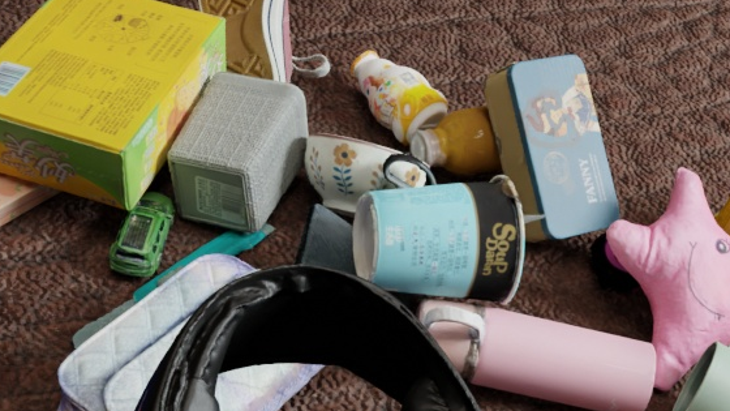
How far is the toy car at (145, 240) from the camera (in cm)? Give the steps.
Opposite edges: (154, 192), (128, 277)
Physical size ≈ 7.5 cm
Size in pixels = √((154 - 128)² + (277 - 192)²) = 89 px
Focal length ≈ 1200 px
Distance from the camera = focal length · physical size / size in pixels = 1200 · 7.5 / 89 = 101.1 cm
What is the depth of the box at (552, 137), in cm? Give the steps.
Opposite edges: (529, 60), (573, 236)
Physical size ≈ 17.1 cm
Size in pixels = √((573 - 529)² + (236 - 60)²) = 181 px
Distance from the camera = focal length · physical size / size in pixels = 1200 · 17.1 / 181 = 113.4 cm
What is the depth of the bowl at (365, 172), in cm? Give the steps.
Opposite edges: (303, 159), (434, 182)
Physical size ≈ 11.9 cm
Size in pixels = √((434 - 303)² + (182 - 159)²) = 133 px
Distance from the camera = focal length · physical size / size in pixels = 1200 · 11.9 / 133 = 107.4 cm
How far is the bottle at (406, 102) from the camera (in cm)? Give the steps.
Opposite edges: (359, 55), (430, 126)
Physical size ≈ 10.0 cm
Size in pixels = √((430 - 359)² + (126 - 55)²) = 100 px
Distance from the camera = focal length · physical size / size in pixels = 1200 · 10.0 / 100 = 120.0 cm
